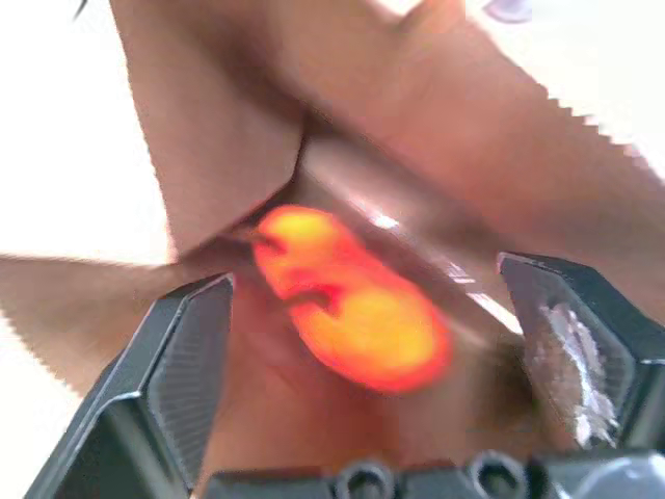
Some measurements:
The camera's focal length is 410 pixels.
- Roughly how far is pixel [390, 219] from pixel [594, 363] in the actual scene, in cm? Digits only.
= 15.3
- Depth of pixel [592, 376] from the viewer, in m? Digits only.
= 0.068
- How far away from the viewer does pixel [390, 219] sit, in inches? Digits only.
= 8.5
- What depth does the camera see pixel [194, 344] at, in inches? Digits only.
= 3.1
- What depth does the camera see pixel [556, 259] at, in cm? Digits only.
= 8.7
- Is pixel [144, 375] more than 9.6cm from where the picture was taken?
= No
